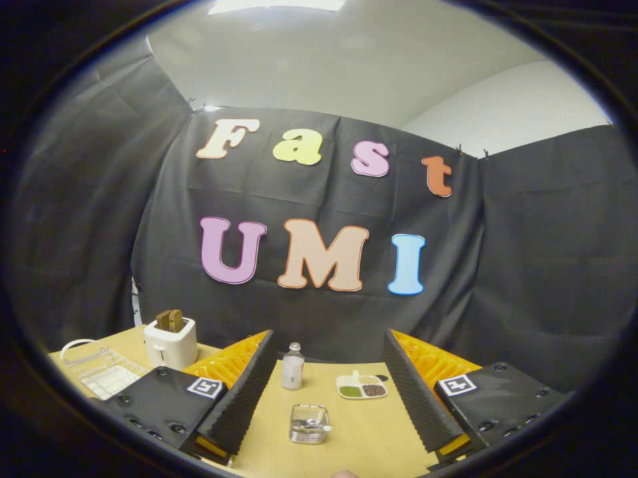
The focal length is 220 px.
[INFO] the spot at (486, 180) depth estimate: 105.6 centimeters
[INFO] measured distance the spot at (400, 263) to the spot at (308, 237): 42.9 centimeters
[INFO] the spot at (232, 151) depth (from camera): 101.0 centimeters
